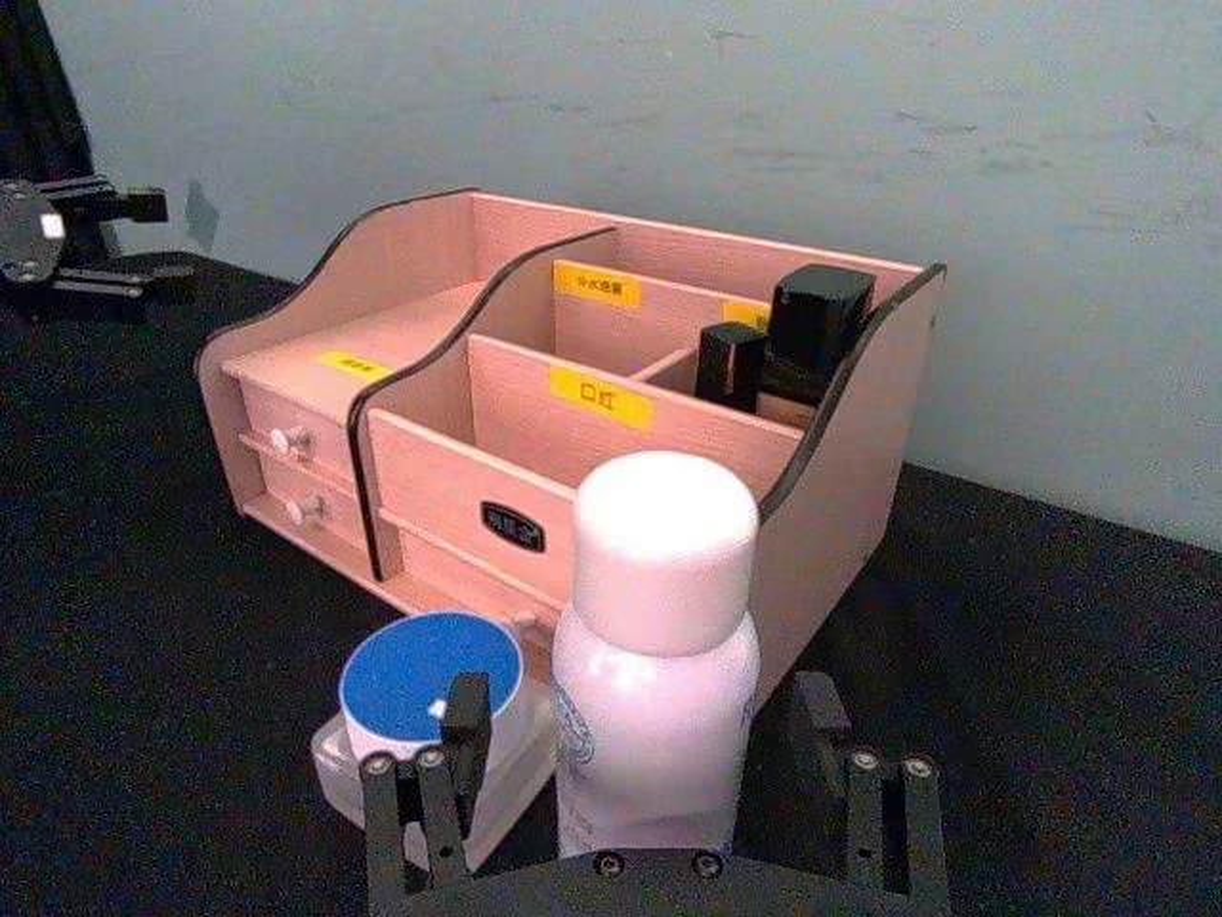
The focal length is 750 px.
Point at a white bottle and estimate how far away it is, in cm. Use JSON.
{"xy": [655, 654], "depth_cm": 14.0}
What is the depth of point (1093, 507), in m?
0.409
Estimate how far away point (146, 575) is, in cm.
35.0
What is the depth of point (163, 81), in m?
0.765
